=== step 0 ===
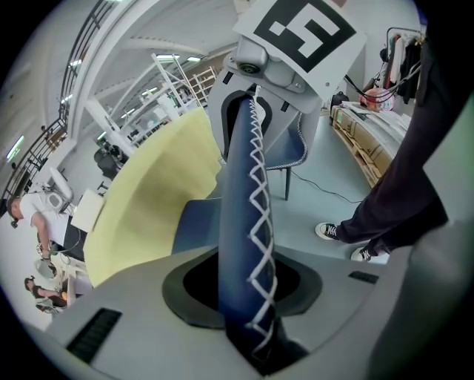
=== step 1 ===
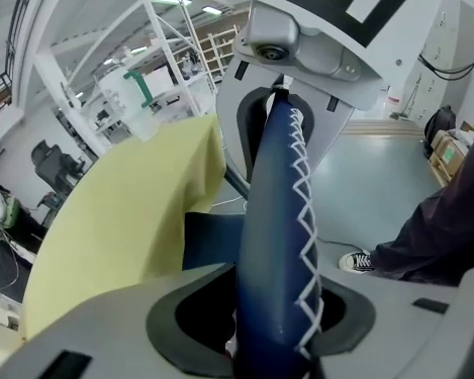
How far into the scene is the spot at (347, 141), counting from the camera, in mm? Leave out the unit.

1154

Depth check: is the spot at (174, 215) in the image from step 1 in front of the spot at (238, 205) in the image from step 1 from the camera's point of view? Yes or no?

Yes.

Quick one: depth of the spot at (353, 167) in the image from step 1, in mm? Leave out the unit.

970

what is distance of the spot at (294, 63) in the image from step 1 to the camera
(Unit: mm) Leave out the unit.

83

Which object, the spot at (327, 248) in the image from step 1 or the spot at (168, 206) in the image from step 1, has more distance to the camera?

spot at (327, 248) in the image from step 1

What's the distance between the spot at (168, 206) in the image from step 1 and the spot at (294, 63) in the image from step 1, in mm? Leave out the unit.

227

